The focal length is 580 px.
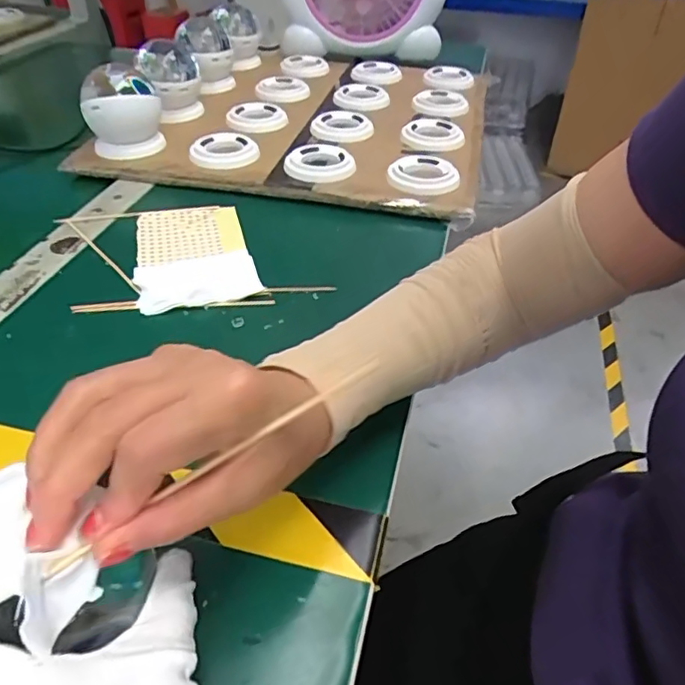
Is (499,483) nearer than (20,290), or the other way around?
(20,290)

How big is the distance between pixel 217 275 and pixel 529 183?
2384mm

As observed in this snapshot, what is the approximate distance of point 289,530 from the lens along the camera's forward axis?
11.60 inches

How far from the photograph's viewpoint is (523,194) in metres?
2.513

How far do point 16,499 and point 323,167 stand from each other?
1.520ft

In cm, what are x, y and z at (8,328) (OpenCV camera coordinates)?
(-23.9, -1.0, 41.7)

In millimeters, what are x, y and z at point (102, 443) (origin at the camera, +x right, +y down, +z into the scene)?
(-81, 34, 196)

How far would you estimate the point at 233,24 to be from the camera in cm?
88.3

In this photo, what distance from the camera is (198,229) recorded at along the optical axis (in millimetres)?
535

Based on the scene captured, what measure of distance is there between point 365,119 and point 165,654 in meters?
0.640

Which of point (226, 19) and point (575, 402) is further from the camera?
point (575, 402)

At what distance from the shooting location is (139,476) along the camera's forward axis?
195mm

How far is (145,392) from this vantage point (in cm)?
21.0

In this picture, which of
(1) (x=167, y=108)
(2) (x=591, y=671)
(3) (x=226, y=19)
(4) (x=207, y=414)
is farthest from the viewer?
(3) (x=226, y=19)

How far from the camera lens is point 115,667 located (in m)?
0.196

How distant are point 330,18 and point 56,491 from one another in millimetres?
1154

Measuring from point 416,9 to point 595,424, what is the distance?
3.670 feet

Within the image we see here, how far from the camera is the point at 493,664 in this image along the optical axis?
1.522ft

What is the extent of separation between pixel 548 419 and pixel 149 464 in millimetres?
1498

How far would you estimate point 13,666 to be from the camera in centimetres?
18.3

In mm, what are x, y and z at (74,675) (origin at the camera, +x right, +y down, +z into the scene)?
(-87, 108, 189)

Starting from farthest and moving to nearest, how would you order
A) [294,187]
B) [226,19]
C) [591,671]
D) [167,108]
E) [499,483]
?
[499,483], [226,19], [167,108], [294,187], [591,671]
